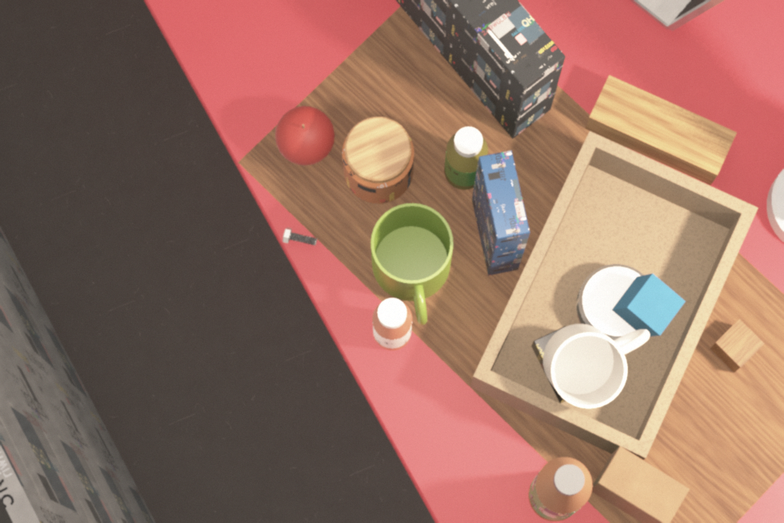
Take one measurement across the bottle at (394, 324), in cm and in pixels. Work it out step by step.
True size: about 4.1 cm
Edge pixels: (372, 324), (411, 324)
Size in pixels = 411 - 372 = 39 px
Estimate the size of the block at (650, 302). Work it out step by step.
True size: about 6.0 cm
Edge pixels: (632, 327), (665, 283)
Size in pixels = sqrt((665 - 632)^2 + (327 - 283)^2) = 55 px
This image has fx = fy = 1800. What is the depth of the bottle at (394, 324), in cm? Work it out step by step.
Depth = focal length * true size / size in pixels = 1800 * 4.1 / 39 = 189.2 cm
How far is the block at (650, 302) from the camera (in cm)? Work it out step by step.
Depth = focal length * true size / size in pixels = 1800 * 6.0 / 55 = 196.4 cm
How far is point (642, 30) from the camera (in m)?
2.067
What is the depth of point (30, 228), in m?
2.695
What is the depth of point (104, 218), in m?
2.698
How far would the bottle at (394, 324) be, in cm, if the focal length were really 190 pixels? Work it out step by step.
Depth = focal length * true size / size in pixels = 190 * 4.1 / 39 = 20.0 cm
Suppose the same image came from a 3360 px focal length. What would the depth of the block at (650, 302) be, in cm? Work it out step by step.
Depth = focal length * true size / size in pixels = 3360 * 6.0 / 55 = 366.5 cm
